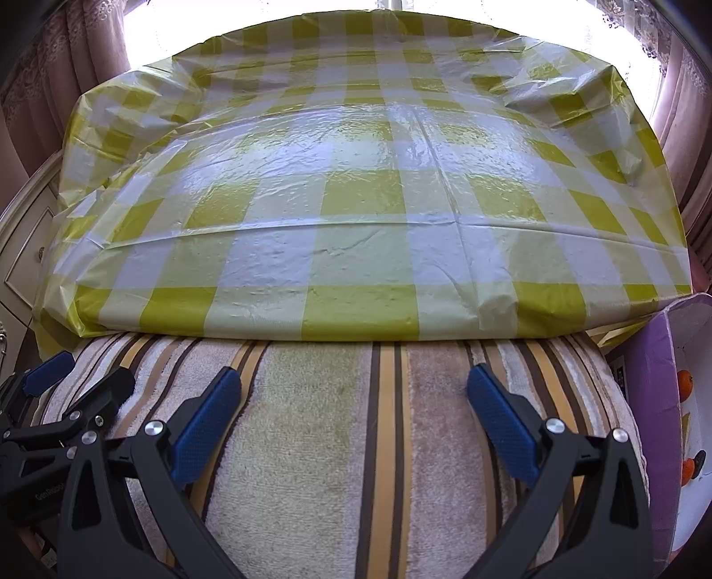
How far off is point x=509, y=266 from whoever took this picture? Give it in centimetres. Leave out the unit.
14.3
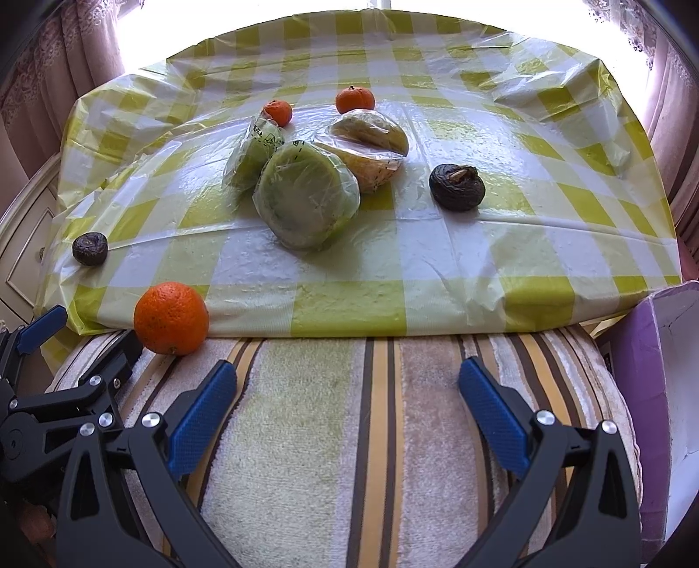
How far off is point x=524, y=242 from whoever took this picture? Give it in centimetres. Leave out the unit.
14.8
